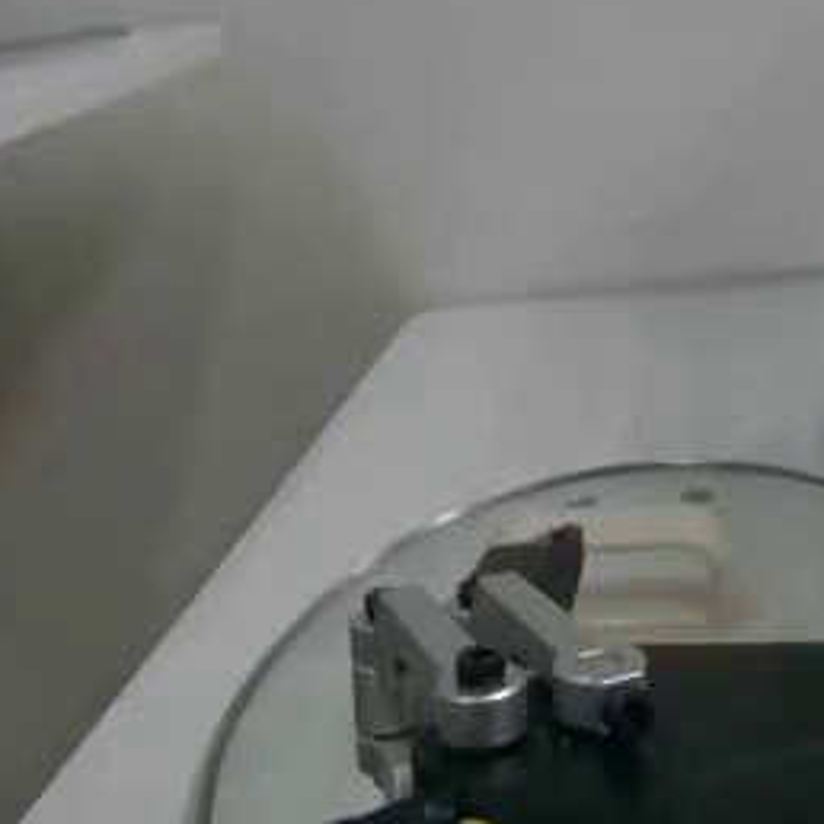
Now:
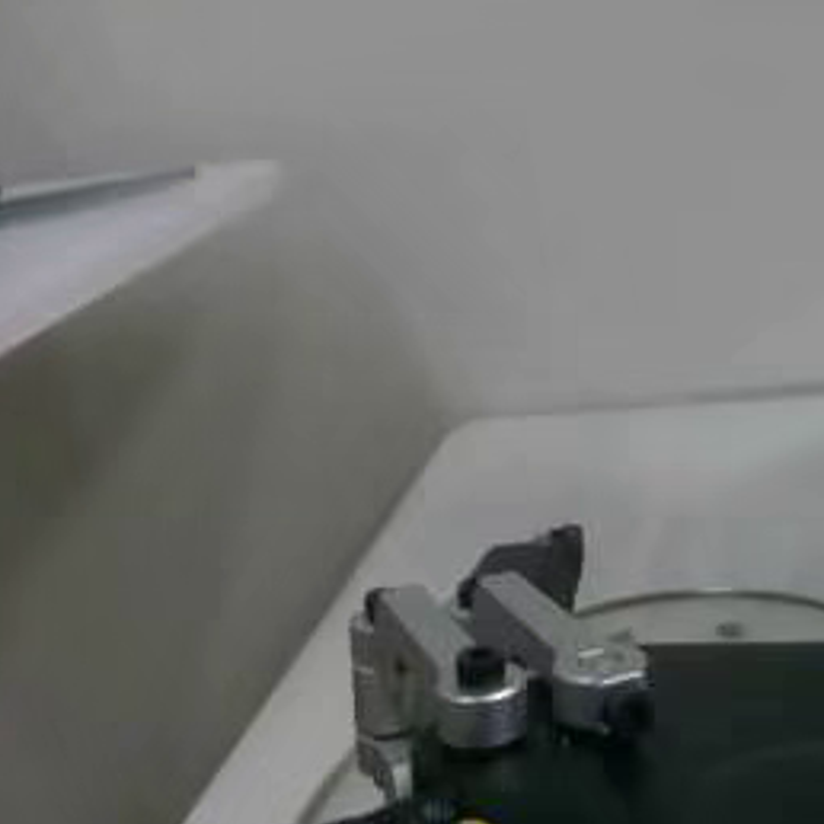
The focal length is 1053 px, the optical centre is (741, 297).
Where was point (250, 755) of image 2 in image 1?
[196, 623]
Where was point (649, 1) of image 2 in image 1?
out of view
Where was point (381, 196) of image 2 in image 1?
[332, 69]
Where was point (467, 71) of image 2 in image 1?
out of view
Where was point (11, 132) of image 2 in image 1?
out of view
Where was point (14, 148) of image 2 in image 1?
out of view
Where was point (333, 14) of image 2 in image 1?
out of view
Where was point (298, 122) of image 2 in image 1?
out of view
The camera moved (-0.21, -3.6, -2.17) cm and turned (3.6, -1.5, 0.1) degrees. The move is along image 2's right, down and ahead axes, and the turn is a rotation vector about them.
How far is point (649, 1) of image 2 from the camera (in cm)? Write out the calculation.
Same point in image 1: out of view, so can't triangulate
Depth by eye ≈ 67.3 cm
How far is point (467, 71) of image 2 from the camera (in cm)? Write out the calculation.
Same point in image 1: out of view, so can't triangulate
Depth by eye ≈ 69.1 cm
